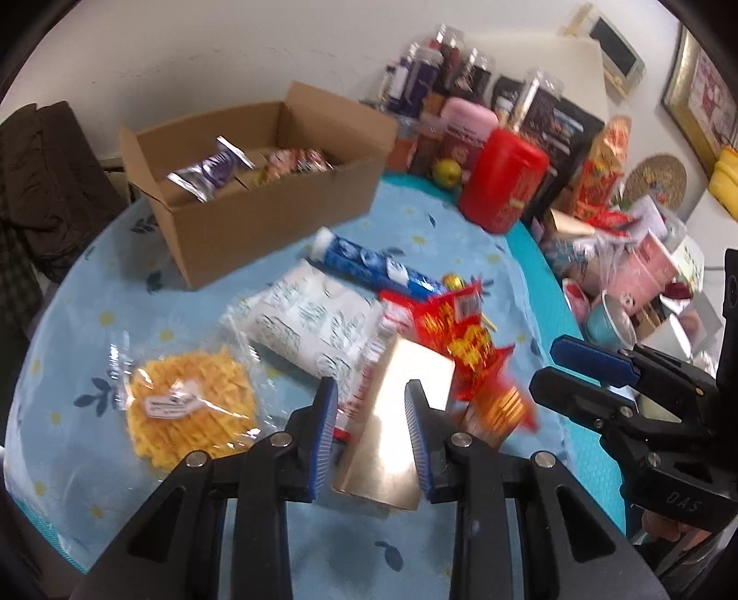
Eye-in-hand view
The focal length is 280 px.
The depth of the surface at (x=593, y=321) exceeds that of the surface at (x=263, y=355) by 98 mm.
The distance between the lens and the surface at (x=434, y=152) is 433 mm.
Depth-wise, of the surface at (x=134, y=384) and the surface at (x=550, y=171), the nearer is the surface at (x=134, y=384).
